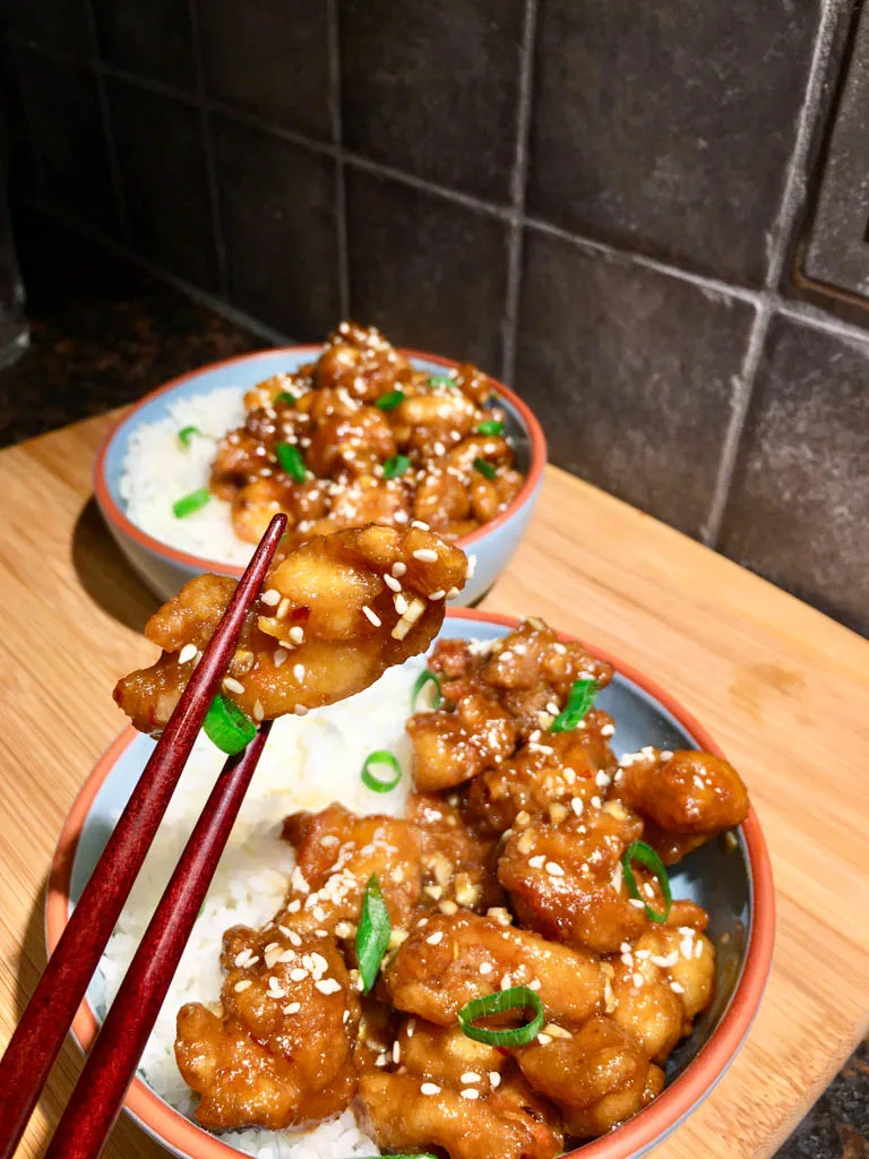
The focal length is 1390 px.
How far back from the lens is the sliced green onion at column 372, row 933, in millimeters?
Estimated at 296 millimeters.
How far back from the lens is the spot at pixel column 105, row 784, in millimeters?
Estimated at 312 millimeters.
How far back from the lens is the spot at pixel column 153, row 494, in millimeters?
Estimated at 423 millimeters.
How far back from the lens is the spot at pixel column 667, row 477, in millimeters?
Estimated at 431 millimeters.
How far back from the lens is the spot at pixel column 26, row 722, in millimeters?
Estimated at 372 millimeters.
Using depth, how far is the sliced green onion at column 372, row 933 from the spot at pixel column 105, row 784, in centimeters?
Looks like 6.9 centimeters.
